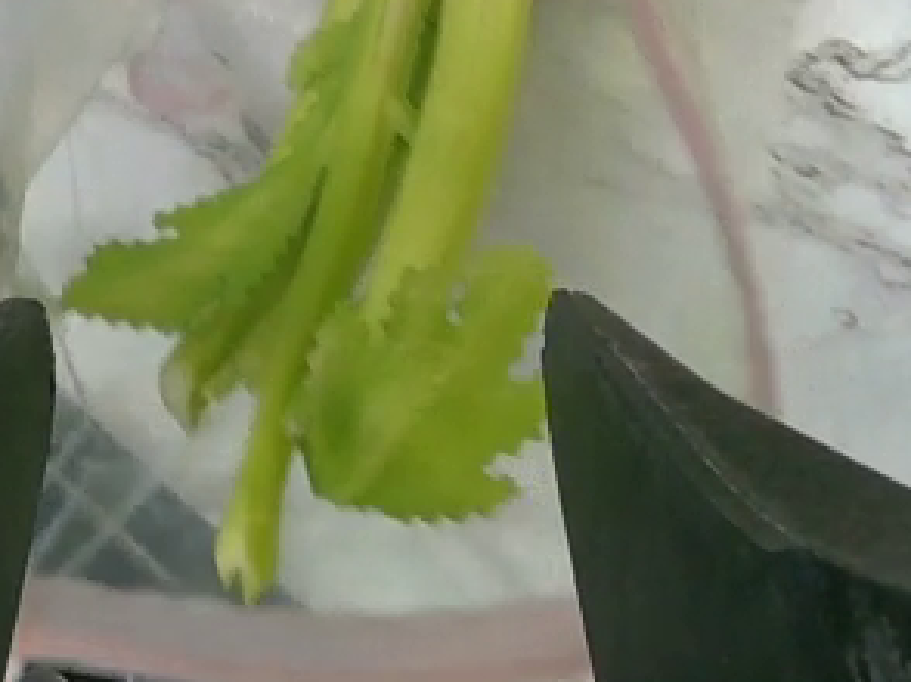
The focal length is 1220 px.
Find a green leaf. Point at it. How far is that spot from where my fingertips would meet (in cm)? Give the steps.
Where the fingertips would meet: at (293, 325), depth ≈ 14.9 cm
Green leaf: at (413, 404), depth ≈ 22.6 cm
Ahead = object depth − fingertip depth = 22.6 − 14.9 = 7.7 cm
Right of the fingertips ≈ 1.9 cm
Down from the fingertips ≈ 2.5 cm
Distance = √(ahead² + right² + down²) = √(7.7² + 1.9² + 2.5²) = 8.3 cm
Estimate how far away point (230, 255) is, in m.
0.242
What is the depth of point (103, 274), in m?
0.239
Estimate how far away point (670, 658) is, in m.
0.092
